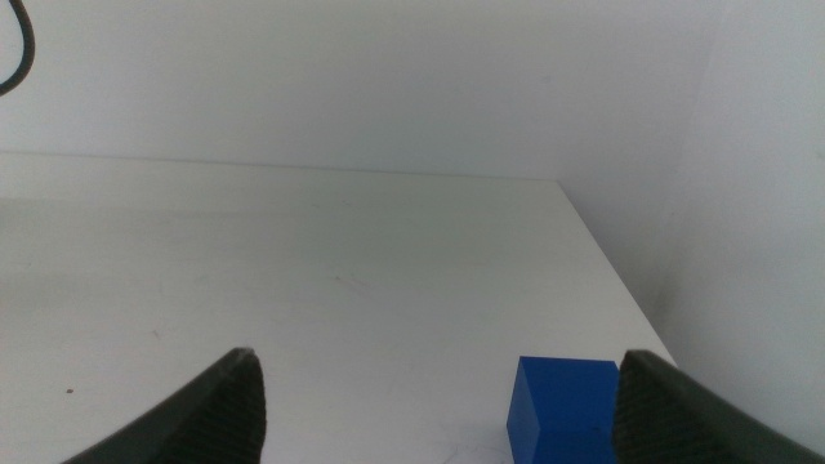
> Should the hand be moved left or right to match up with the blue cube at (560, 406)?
right
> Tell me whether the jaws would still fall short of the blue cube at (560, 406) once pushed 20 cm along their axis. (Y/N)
N
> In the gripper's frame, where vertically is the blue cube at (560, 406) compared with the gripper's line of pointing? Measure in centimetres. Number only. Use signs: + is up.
-9.8
